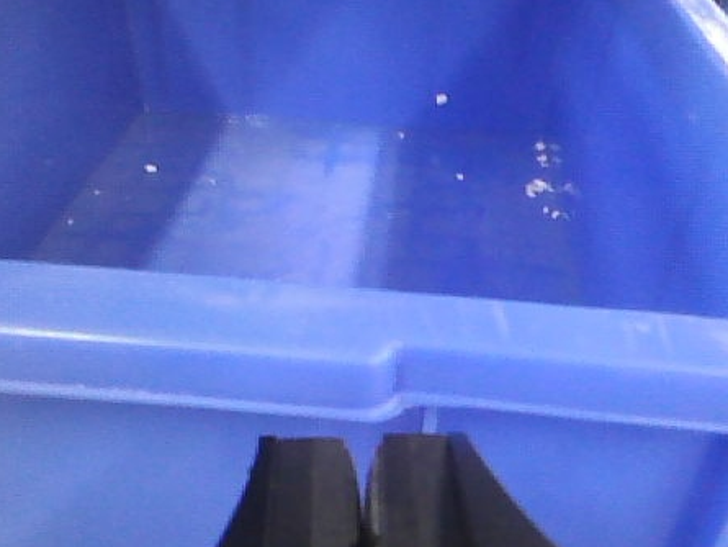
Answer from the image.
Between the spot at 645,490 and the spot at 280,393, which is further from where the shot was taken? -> the spot at 645,490
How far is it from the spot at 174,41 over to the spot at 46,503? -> 45.9 centimeters
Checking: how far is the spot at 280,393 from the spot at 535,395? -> 4.7 centimeters
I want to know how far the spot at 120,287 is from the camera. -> 15.9 centimeters
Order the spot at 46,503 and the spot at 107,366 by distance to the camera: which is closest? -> the spot at 107,366
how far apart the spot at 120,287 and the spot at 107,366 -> 1.7 centimeters
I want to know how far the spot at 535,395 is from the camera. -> 15.1 centimeters
